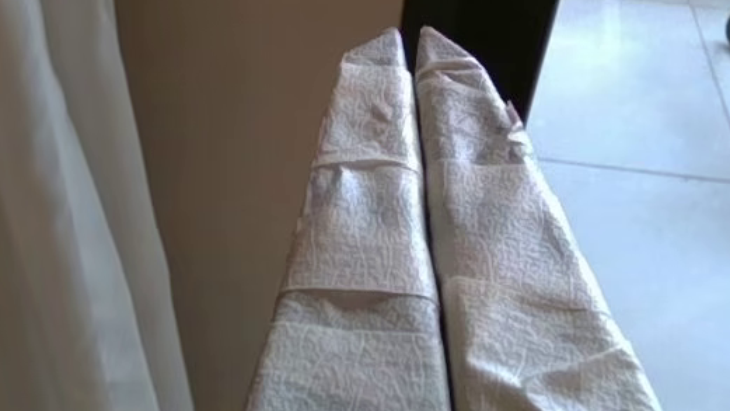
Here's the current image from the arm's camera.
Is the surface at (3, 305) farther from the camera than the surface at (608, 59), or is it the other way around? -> Probably the surface at (608, 59).
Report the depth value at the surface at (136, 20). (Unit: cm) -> That's 57.0 cm.
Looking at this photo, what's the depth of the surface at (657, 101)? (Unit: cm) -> It's about 186.0 cm away.
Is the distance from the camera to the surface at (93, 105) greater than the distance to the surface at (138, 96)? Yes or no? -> no
